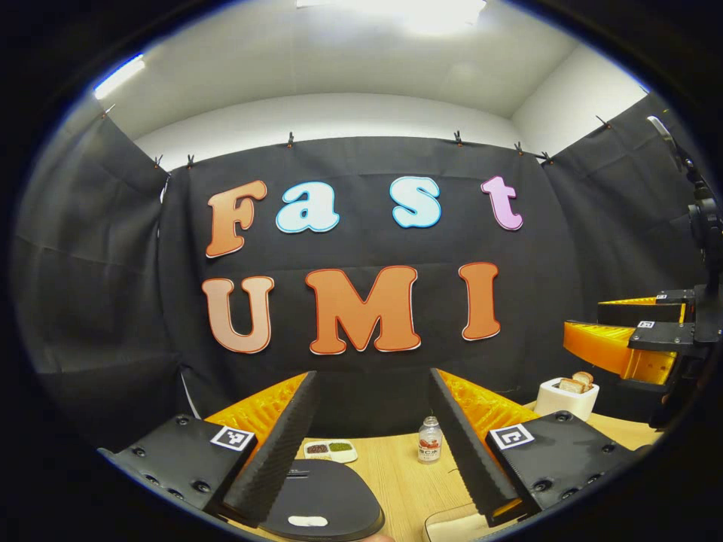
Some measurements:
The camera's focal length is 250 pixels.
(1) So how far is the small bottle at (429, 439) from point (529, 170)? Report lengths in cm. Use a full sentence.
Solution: The direct distance between the small bottle at (429, 439) and point (529, 170) works out to 124.3cm.
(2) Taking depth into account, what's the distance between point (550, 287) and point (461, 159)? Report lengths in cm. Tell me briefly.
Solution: Point (461, 159) lies at a distance from point (550, 287) of about 68.6cm.
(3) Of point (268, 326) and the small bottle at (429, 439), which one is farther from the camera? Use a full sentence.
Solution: Ranking the small bottle at (429, 439) and point (268, 326) by depth, the farther comes out as point (268, 326).
